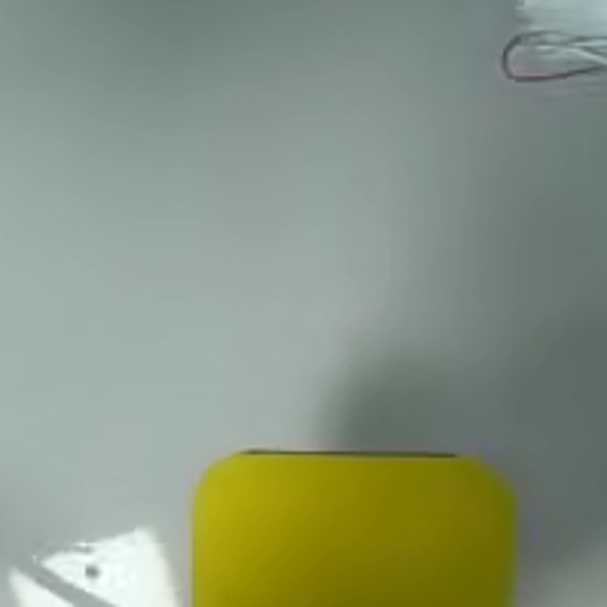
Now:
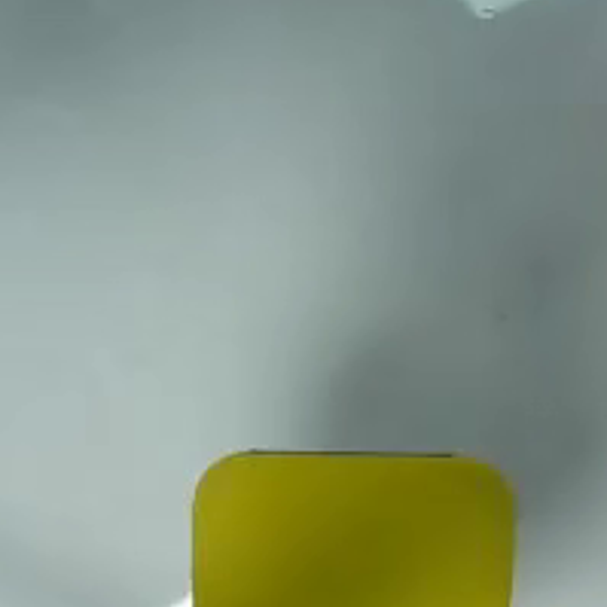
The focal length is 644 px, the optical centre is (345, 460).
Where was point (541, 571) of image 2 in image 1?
hidden
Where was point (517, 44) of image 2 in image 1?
[368, 9]
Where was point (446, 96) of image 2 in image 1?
[264, 50]
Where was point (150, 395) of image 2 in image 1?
out of view
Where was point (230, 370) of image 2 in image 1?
out of view
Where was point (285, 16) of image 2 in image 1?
out of view
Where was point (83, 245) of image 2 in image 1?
out of view
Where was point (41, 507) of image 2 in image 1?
out of view
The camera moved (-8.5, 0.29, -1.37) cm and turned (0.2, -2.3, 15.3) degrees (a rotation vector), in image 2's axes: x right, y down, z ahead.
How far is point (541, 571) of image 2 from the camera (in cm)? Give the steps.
Same point in image 1: hidden, so can't triangulate
Depth ~ 18.9 cm
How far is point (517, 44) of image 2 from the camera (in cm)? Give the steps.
Same point in image 1: (368, 9)
Lens distortion: too large to triangulate
Depth ~ 18.6 cm
